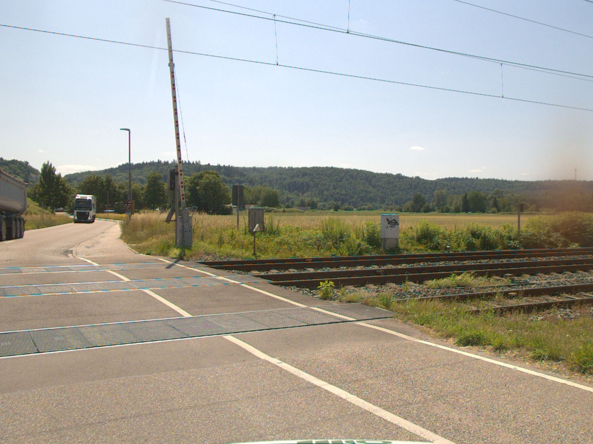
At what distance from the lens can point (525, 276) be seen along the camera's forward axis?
15.0 m

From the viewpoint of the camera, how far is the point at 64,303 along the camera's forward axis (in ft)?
33.9

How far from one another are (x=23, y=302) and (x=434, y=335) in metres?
6.90

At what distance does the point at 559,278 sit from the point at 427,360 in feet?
34.3

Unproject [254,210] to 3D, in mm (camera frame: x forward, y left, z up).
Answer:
(23951, 1657, 444)

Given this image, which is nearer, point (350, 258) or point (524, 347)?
point (524, 347)

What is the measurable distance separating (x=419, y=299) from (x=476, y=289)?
299 centimetres

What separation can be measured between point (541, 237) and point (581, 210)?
4.44 meters

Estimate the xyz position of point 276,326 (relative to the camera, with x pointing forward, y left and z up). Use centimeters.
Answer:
(851, 28, -142)

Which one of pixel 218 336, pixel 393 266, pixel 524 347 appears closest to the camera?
pixel 524 347

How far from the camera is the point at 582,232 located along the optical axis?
30.9 metres

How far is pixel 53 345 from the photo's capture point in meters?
7.37

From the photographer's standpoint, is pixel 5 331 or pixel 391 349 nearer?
pixel 391 349

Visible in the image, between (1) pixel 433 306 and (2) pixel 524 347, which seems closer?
(2) pixel 524 347

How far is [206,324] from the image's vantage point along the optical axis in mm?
8634

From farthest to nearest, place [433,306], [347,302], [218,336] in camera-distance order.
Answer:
[347,302] → [433,306] → [218,336]

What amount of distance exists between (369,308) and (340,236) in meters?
14.9

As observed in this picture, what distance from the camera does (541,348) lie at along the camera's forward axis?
652cm

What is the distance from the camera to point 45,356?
6902 millimetres

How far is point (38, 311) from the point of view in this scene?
31.0ft

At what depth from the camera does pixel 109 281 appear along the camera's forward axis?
1348cm

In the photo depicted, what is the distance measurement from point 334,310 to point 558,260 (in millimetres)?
13000

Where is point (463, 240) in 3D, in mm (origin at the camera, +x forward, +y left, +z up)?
(26552, -7448, -777)
